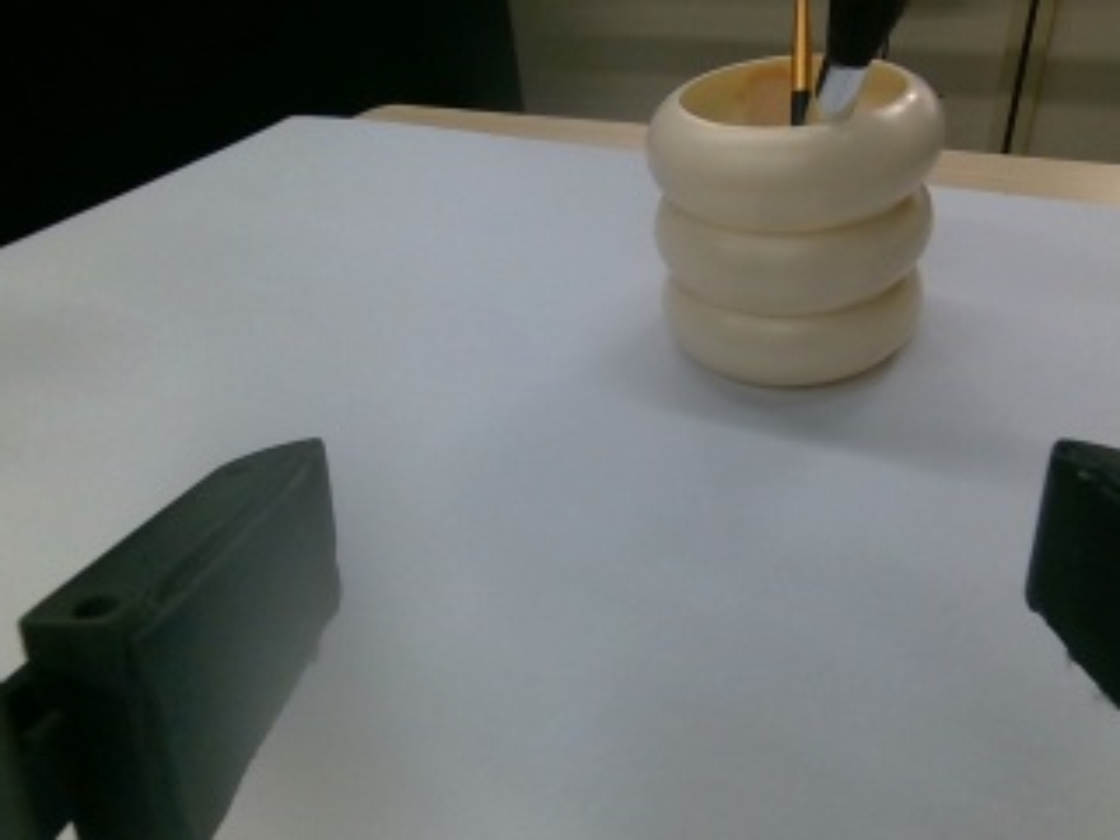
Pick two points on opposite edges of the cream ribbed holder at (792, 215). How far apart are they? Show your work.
True size ≈ 9.7 cm
Edge pixels: (656, 220), (932, 220)
Size in the image = 932 - 656 = 276 px
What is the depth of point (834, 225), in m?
0.246
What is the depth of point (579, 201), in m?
0.458
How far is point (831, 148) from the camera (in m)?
0.233
